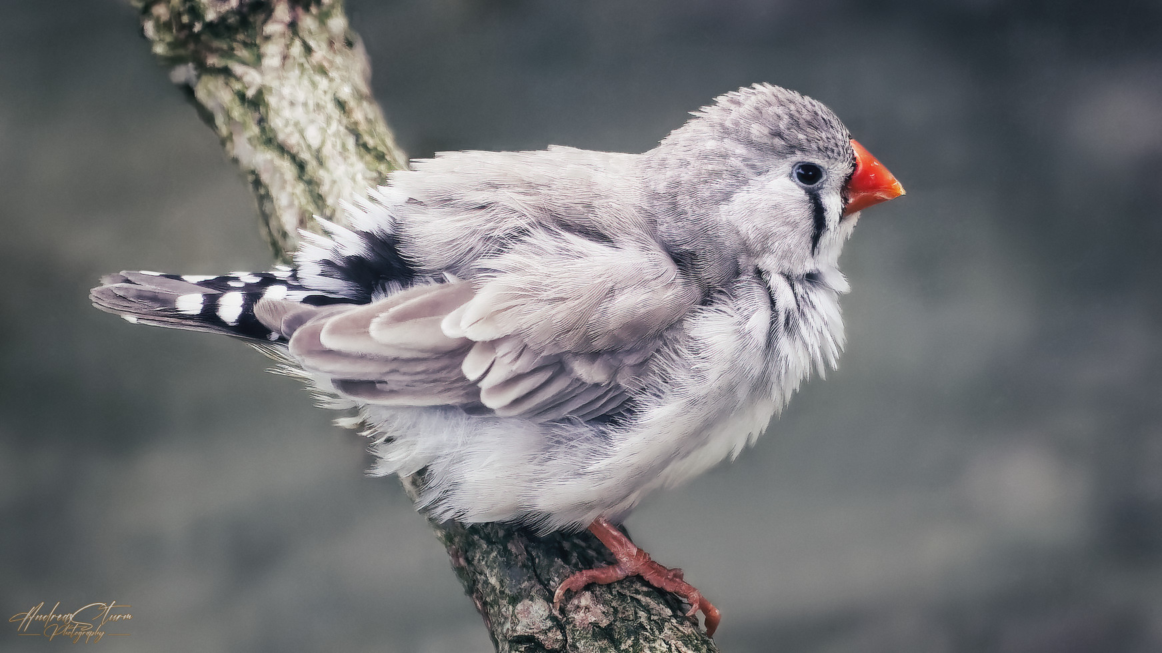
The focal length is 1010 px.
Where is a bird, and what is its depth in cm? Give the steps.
Location: (566, 310)
Opposite edges: (95, 304), (897, 194)
Apparent size = sqrt((897 - 95)^2 + (304 - 194)^2) = 810 px
True size ≈ 9.6 cm
Depth = focal length * true size / apparent size = 1010 * 9.6 / 810 = 12.0 cm
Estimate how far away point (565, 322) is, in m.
0.114
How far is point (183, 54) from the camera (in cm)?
15.1
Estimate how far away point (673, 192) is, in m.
0.120
